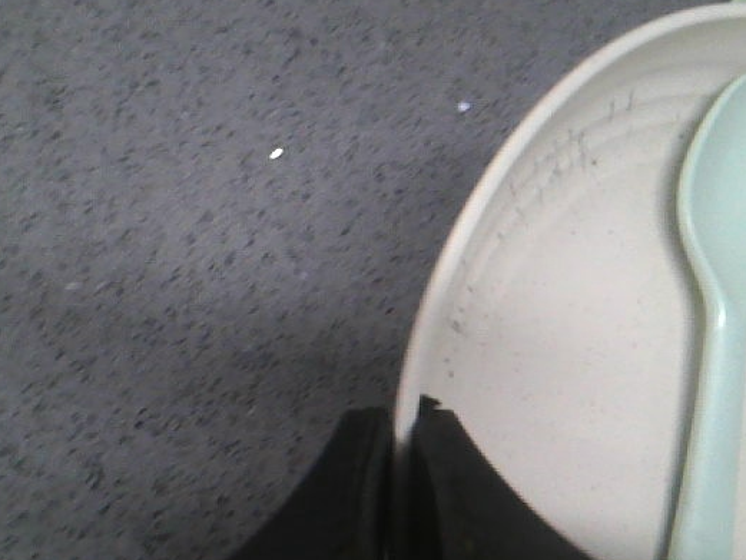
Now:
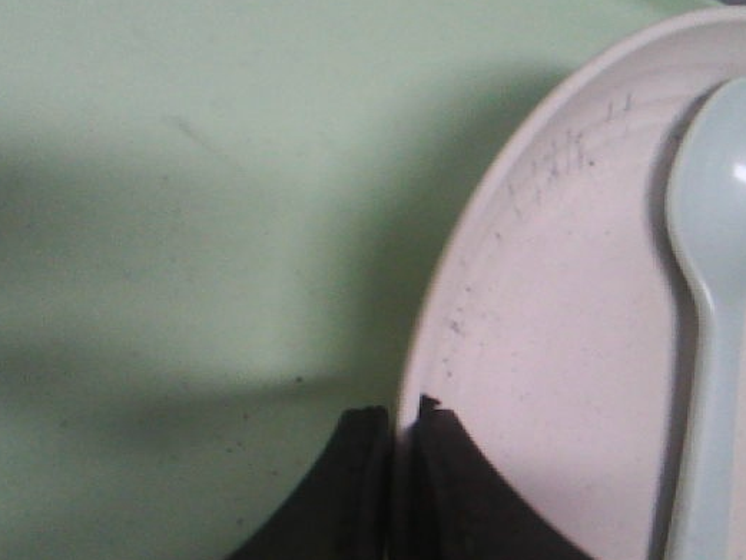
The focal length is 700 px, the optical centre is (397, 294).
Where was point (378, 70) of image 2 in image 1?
out of view
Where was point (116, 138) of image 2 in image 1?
out of view
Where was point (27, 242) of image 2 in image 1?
out of view
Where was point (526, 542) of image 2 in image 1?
on the gripper
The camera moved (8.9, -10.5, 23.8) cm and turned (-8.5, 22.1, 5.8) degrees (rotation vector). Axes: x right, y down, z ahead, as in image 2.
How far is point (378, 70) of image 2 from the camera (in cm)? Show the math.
Same point in image 1: out of view, so can't triangulate
Depth by eye ≈ 18.3 cm
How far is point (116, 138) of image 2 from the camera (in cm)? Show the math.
Same point in image 1: out of view, so can't triangulate
Depth by eye ≈ 14.1 cm
